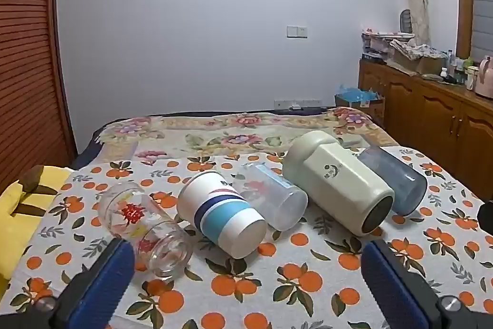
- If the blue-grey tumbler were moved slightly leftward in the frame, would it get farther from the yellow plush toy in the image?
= no
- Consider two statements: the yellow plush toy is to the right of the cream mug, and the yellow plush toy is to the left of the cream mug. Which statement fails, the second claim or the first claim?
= the first claim
